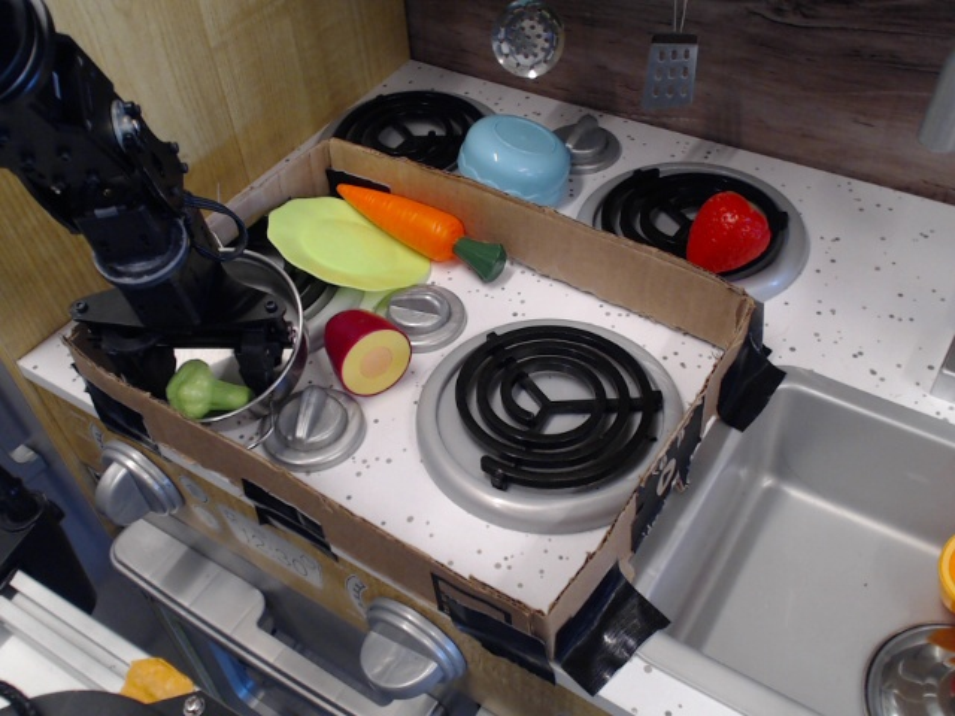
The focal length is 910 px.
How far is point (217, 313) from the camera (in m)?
0.422
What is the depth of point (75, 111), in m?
0.303
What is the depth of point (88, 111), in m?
0.304
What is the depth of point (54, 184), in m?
0.333
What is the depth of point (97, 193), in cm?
35.9
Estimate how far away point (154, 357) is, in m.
0.462
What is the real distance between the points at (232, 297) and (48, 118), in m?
0.149
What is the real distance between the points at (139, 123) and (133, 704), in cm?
20.4
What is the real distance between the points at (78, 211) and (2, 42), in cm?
11.0
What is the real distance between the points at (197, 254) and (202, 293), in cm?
1.8
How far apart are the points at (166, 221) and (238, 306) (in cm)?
5.7
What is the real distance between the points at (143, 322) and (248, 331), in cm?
4.7
